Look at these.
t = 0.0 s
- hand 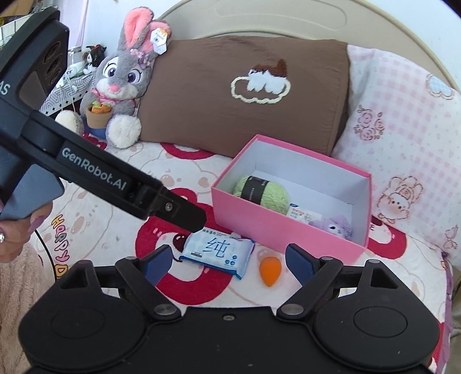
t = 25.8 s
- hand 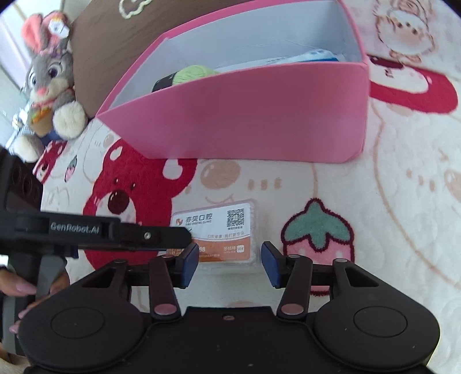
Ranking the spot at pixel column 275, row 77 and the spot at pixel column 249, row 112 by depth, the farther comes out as the spot at pixel column 249, row 112.
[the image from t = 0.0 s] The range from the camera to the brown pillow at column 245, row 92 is 47.5 centimeters.
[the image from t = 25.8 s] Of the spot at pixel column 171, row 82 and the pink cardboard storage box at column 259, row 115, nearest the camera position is the pink cardboard storage box at column 259, row 115.
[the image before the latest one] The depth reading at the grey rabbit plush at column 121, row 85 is 54.4 centimeters.
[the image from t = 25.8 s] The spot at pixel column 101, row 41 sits 33.6 centimeters from the camera.
